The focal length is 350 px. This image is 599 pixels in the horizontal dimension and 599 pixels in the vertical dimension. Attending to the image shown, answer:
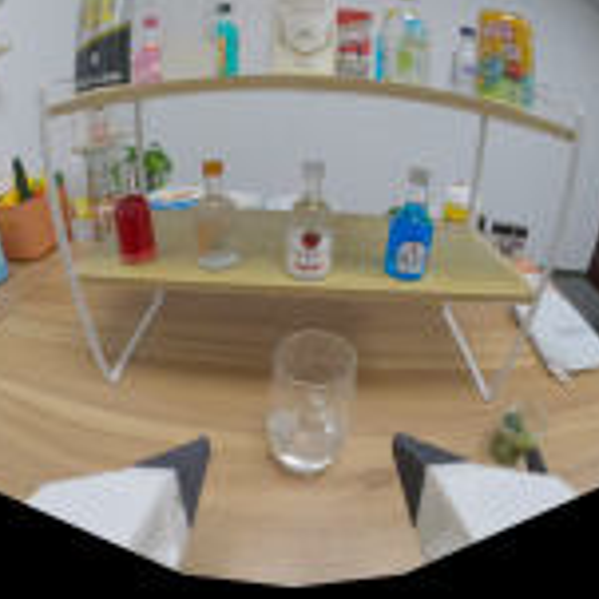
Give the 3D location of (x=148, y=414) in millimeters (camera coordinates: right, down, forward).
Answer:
(-169, 133, 352)

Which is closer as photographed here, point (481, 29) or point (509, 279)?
point (481, 29)

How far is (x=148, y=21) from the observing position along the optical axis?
26.8 cm

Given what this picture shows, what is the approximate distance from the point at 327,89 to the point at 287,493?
1.109ft

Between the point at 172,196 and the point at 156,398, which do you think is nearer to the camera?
the point at 156,398

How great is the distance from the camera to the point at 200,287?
0.297m

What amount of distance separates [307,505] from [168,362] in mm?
256

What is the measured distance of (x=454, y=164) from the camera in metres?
1.915

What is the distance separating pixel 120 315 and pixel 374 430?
0.411 m

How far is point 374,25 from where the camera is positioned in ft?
4.852

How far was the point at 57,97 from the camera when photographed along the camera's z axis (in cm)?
93.6

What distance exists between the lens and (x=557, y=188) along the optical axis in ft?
6.330

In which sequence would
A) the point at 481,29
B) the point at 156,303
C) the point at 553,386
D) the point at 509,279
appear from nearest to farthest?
the point at 481,29, the point at 509,279, the point at 553,386, the point at 156,303

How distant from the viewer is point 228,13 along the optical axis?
0.902 feet

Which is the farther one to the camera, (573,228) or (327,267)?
(573,228)

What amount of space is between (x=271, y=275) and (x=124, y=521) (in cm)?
25.7

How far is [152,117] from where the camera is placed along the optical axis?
5.932 feet

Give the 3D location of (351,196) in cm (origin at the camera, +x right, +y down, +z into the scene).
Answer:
(32.2, -63.6, 206.8)

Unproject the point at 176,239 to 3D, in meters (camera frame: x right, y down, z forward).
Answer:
(-0.139, -0.066, 0.370)

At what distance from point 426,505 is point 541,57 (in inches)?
105.21

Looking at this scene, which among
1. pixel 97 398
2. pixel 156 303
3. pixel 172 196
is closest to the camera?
pixel 97 398

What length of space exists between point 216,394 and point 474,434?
0.303m

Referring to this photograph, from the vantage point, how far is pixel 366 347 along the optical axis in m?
0.471
